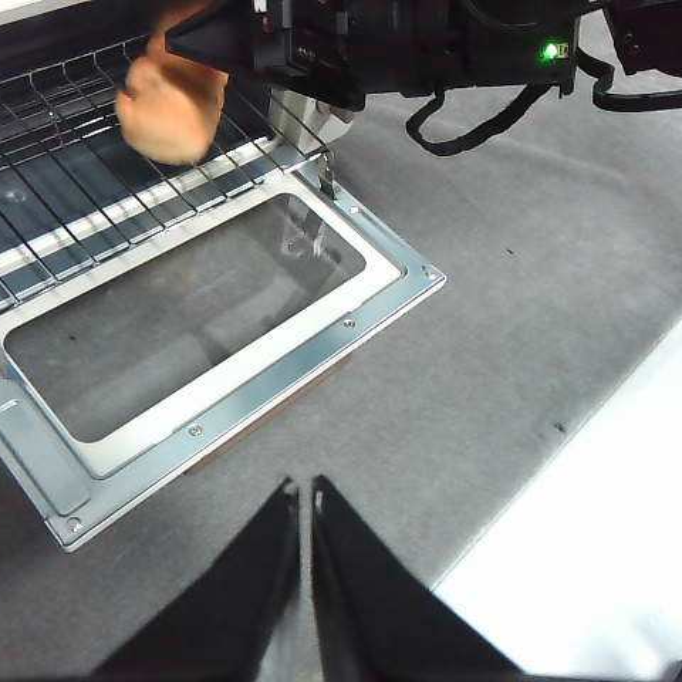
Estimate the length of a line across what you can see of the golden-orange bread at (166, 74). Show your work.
Physical size ≈ 5.7 cm
Edges: (136, 59), (222, 102)
Size in the image = √((222 - 136)² + (102 - 59)²) = 96 px
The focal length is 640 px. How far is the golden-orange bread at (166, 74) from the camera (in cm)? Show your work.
Depth = focal length × physical size / size in the image = 640 × 5.7 / 96 = 38.0 cm
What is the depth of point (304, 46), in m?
0.30
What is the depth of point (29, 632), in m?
0.32
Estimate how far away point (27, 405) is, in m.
0.34
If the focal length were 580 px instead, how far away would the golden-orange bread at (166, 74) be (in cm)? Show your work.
Depth = focal length × physical size / size in the image = 580 × 5.7 / 96 = 34.4 cm
